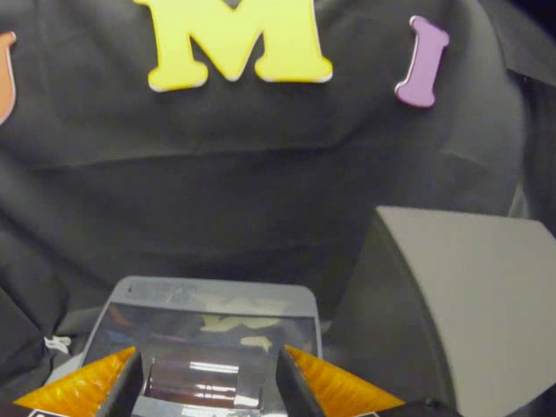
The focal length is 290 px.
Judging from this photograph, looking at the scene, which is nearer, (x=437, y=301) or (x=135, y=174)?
(x=437, y=301)

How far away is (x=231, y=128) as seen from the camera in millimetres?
569

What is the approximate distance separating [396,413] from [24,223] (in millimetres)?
921

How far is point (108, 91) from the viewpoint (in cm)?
46.2

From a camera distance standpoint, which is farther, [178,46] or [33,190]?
[33,190]

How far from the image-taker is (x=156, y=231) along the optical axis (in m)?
0.699

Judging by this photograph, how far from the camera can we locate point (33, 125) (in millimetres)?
448

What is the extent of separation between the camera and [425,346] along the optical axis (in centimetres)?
19.8

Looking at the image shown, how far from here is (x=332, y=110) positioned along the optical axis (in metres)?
0.581

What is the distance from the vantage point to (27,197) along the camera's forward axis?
551mm

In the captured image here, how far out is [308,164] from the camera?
2.148ft

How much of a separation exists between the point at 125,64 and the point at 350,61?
45.1cm

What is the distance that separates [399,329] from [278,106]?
49.9cm

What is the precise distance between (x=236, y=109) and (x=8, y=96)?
21.66 inches

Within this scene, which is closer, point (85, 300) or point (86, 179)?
point (86, 179)

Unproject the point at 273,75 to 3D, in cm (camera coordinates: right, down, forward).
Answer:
(0.6, -30.1, 50.5)

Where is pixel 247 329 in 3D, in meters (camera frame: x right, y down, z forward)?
(-0.039, 0.207, 0.388)

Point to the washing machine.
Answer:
(205, 380)
